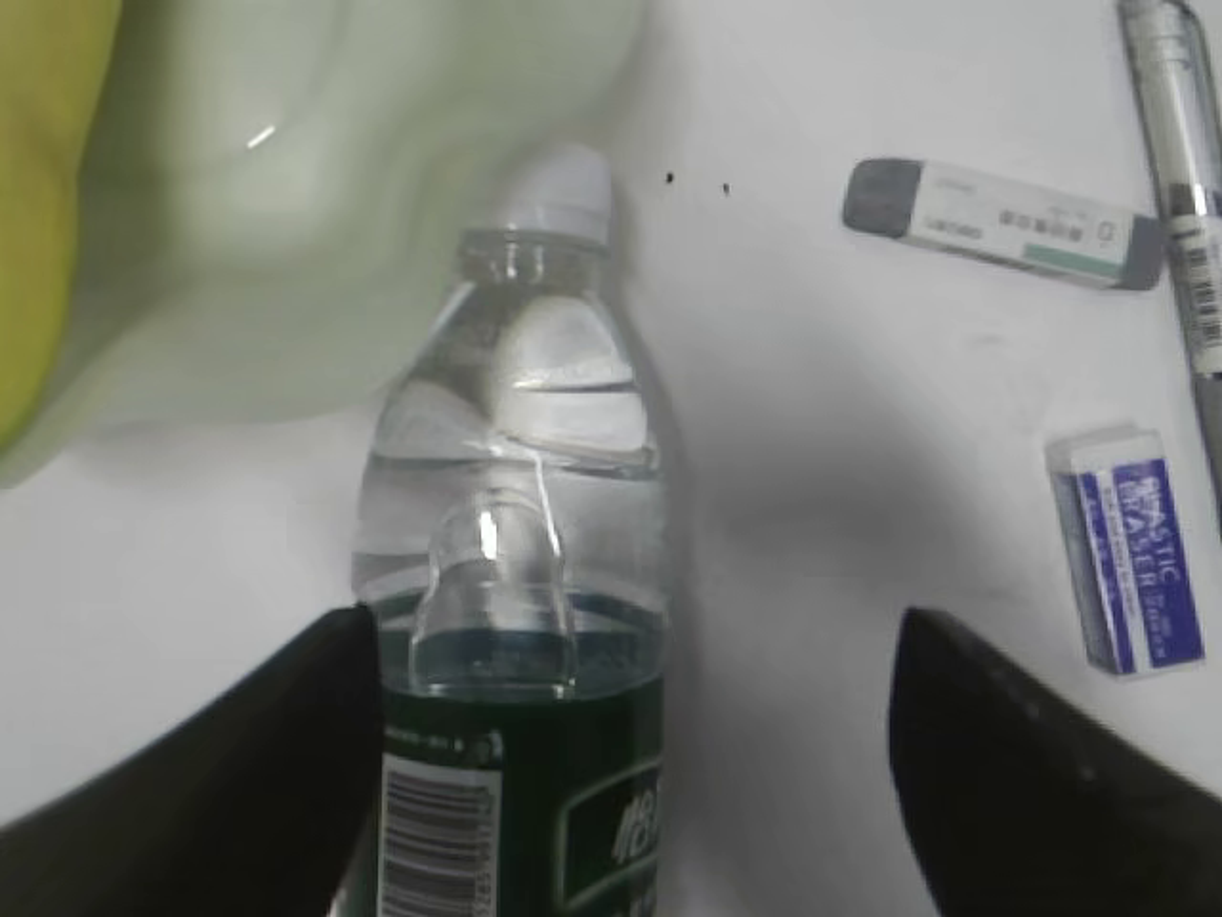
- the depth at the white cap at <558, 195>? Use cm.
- I'd say 16.4 centimeters.
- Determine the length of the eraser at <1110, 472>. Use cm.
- Maybe 5.1 centimeters.
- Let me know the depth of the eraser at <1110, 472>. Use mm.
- About 198 millimeters from the camera.
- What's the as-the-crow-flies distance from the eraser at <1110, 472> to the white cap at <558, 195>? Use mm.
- Approximately 128 millimeters.
